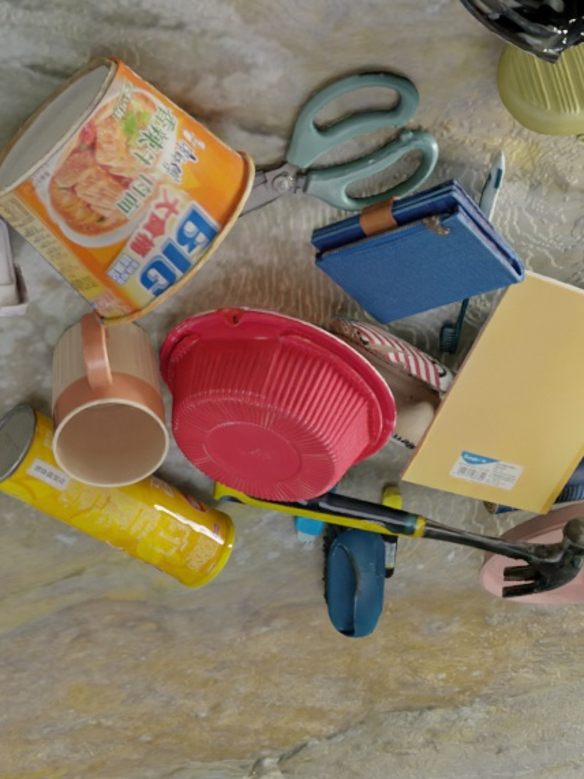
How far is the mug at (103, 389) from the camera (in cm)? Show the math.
Edge pixels: (96, 313), (101, 487)
Real size across the line of sight ~ 12.9 cm
Apparent size = sqrt((101 - 96)**2 + (487 - 313)**2) = 174 px
Focal length ~ 1250 px
Distance from the camera = focal length * real size / apparent size = 1250 * 12.9 / 174 = 92.7 cm
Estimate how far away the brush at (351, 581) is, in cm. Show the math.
Edge pixels: (355, 528), (355, 637)
Real size across the line of sight ~ 10.2 cm
Apparent size = 637 - 528 = 109 px
Distance from the camera = focal length * real size / apparent size = 1250 * 10.2 / 109 = 117.0 cm
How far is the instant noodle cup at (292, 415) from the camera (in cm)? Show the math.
Edge pixels: (171, 409), (396, 409)
Real size across the line of sight ~ 17.3 cm
Apparent size = 396 - 171 = 225 px
Distance from the camera = focal length * real size / apparent size = 1250 * 17.3 / 225 = 96.1 cm
